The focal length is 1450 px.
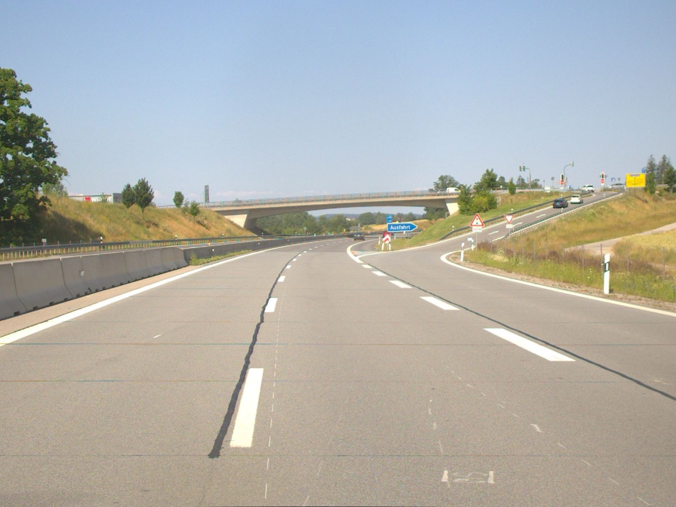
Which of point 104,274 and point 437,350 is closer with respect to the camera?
point 437,350

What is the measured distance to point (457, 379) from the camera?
49.6 feet

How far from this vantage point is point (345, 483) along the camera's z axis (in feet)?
29.1

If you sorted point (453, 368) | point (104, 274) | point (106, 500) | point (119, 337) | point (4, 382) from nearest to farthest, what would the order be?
1. point (106, 500)
2. point (4, 382)
3. point (453, 368)
4. point (119, 337)
5. point (104, 274)

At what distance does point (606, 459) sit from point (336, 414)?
286 cm

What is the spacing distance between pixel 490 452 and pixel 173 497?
2728 millimetres

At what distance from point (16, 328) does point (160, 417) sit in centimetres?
1118

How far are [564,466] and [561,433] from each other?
1712mm

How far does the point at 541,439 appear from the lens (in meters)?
10.8

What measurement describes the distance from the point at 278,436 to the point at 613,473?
2696mm

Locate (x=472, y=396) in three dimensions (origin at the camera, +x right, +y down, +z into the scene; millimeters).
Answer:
(1263, 1326, 13590)

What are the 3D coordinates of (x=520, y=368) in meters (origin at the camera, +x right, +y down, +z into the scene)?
(2.08, 1.30, 16.52)

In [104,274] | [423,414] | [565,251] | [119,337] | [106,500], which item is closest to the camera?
[106,500]

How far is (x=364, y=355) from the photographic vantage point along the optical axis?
58.8 ft

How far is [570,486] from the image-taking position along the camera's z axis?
8805mm

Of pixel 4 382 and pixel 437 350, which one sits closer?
pixel 4 382

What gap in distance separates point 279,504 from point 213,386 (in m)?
6.20

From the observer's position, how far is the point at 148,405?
498 inches

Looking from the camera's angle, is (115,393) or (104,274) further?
(104,274)

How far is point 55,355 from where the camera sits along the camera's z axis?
17689mm

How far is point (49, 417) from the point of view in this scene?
1200cm

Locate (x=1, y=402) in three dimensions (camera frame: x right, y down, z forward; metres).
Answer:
(-2.98, 1.31, 12.78)

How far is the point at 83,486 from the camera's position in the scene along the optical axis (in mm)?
8572
